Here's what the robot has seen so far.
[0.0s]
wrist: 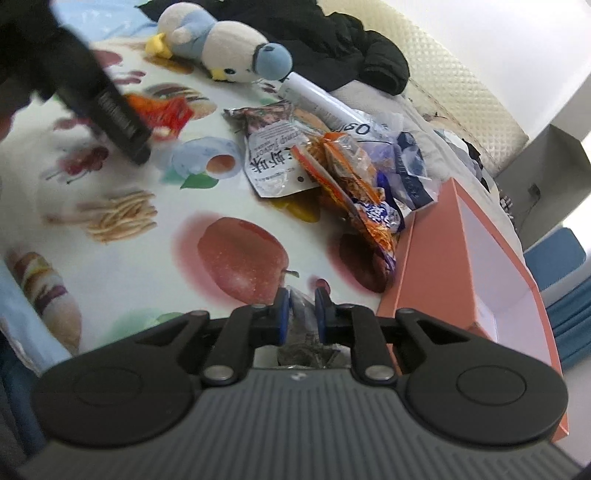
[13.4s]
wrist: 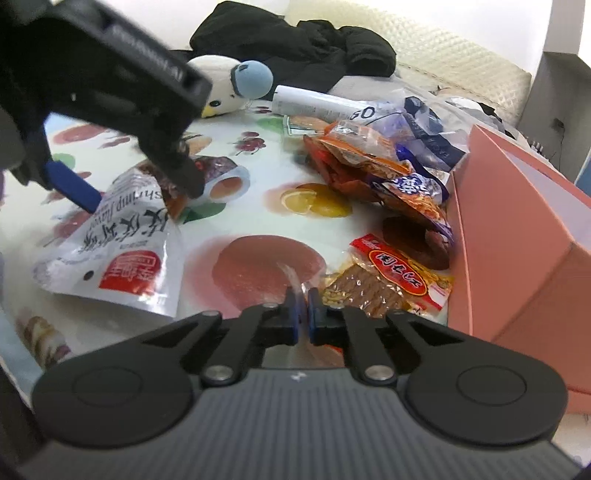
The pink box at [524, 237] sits 11.9 centimeters from the camera.
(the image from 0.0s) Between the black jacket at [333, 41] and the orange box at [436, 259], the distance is 63.7 centimeters.
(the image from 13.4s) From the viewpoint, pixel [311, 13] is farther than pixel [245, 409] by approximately 146.5 centimeters.
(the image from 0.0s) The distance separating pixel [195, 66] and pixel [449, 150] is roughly 88.9 centimeters.
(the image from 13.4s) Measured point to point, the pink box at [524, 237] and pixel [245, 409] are 16.2 centimeters apart.
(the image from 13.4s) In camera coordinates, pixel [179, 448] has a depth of 3.2 centimeters.
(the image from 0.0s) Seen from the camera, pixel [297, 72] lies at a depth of 56.8 centimeters.
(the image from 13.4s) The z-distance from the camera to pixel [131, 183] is 15.5 centimeters.
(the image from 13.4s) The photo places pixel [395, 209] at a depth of 26.7 centimeters.
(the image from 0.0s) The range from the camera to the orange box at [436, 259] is 25.3 centimeters.
